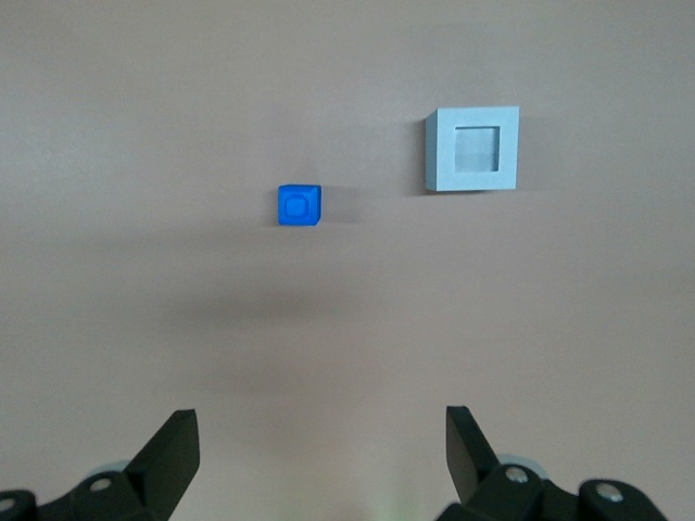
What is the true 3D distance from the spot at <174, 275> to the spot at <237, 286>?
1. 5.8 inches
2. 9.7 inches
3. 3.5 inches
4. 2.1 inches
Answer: 3. 3.5 inches
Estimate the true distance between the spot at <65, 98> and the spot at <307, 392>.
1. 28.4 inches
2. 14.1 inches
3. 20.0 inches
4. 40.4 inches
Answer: 3. 20.0 inches
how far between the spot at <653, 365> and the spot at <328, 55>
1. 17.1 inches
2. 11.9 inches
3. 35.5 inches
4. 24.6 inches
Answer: 4. 24.6 inches
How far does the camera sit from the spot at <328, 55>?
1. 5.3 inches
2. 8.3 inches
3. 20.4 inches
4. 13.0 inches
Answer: 3. 20.4 inches
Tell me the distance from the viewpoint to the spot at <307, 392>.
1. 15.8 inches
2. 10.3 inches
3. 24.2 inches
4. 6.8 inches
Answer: 3. 24.2 inches
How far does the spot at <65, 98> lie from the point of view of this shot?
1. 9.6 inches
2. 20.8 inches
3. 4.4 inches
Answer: 2. 20.8 inches
